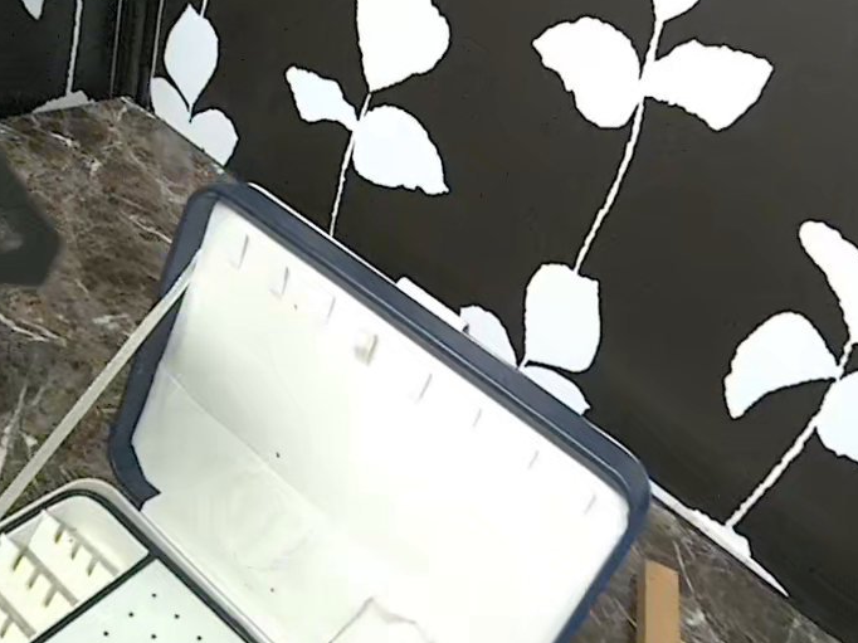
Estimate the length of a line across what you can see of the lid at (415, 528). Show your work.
Actual span ≈ 24.4 cm
Edges: (150, 338), (568, 637)
Apparent span = √((568 − 150)² + (637 − 338)²) = 514 px
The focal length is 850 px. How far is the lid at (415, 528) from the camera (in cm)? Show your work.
Distance from the camera = focal length × actual span ÷ apparent span = 850 × 24.4 ÷ 514 = 40.4 cm
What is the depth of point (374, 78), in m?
0.742
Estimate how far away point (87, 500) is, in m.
0.427
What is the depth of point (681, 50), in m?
0.576
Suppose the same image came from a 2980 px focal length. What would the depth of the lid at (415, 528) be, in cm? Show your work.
Distance from the camera = focal length × actual span ÷ apparent span = 2980 × 24.4 ÷ 514 = 141.5 cm
